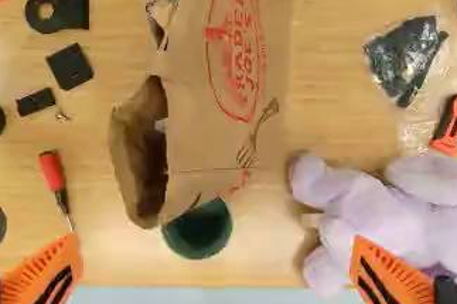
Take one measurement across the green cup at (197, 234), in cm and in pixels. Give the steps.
Real span ~ 8.3 cm
Opposite edges: (170, 248), (231, 218)
Span in pixels = sqrt((231 - 170)**2 + (248 - 218)**2) = 68 px
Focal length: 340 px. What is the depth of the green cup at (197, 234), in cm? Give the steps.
Distance = focal length * real span / span in pixels = 340 * 8.3 / 68 = 41.5 cm
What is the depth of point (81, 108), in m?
0.58
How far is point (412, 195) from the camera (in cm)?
45.8
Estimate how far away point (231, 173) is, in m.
0.35
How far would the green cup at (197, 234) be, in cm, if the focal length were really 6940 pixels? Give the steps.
Distance = focal length * real span / span in pixels = 6940 * 8.3 / 68 = 847.1 cm
